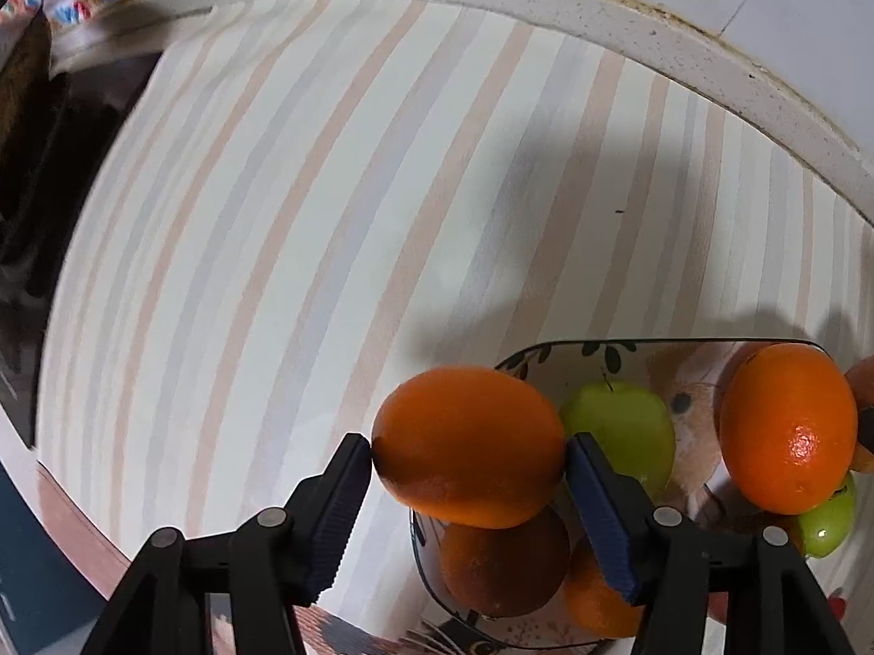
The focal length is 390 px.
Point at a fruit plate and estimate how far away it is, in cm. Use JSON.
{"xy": [688, 371], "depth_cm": 16.8}
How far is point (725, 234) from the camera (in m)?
0.191
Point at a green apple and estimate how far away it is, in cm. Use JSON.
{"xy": [628, 420], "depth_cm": 13.1}
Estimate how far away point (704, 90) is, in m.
0.194
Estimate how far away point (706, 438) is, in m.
0.175
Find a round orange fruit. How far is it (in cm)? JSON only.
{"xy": [468, 443], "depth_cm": 10.0}
